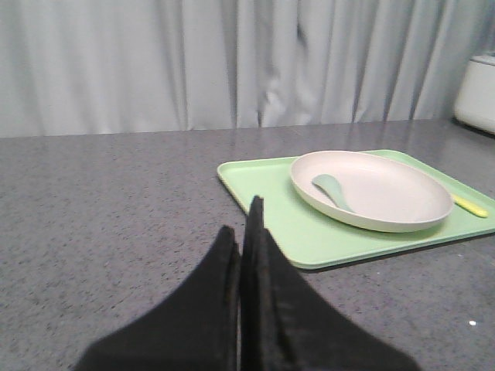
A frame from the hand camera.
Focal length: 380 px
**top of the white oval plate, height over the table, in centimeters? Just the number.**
3.3

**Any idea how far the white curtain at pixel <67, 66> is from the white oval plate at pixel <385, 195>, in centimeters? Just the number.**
56.9

